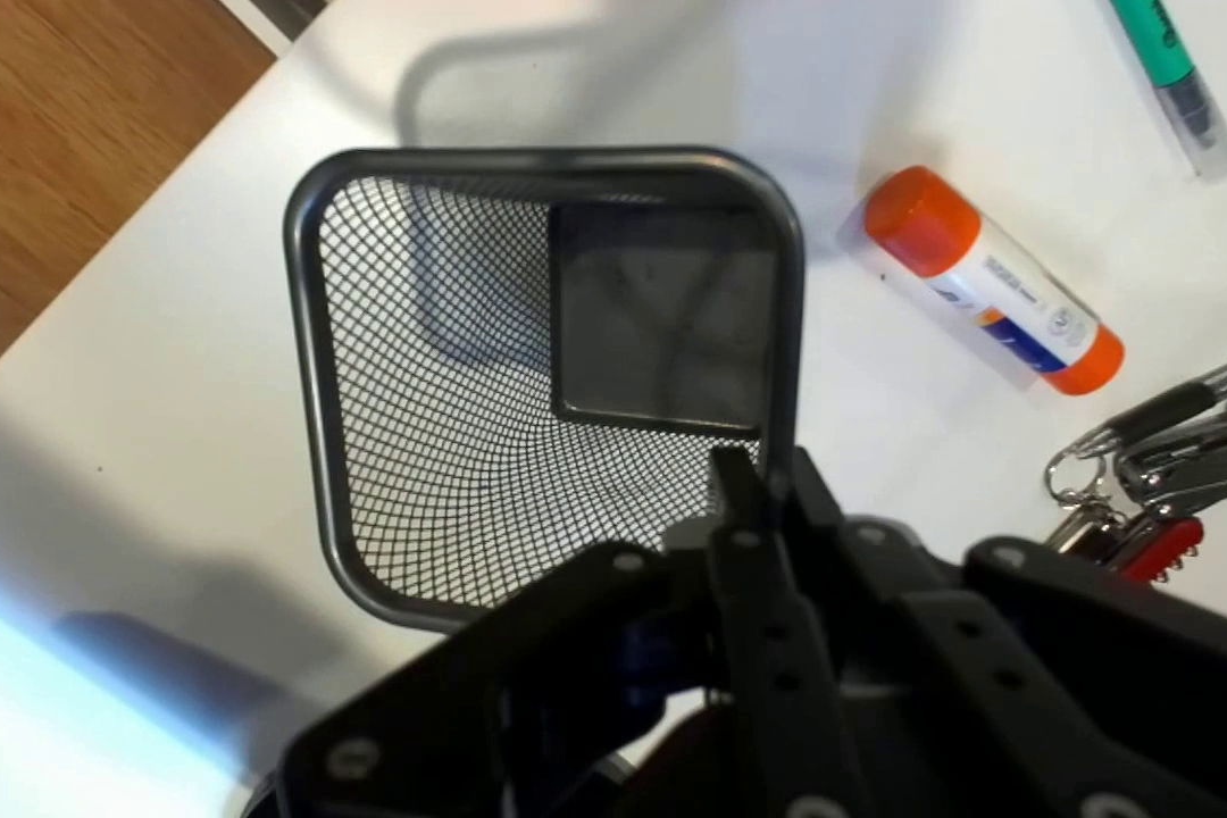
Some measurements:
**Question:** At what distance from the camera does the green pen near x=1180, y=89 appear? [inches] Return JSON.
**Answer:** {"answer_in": 10.5}

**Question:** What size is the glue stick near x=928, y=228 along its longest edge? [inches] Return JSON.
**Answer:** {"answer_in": 4.2}

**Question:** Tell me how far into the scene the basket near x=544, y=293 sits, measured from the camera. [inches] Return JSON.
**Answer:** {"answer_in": 9.6}

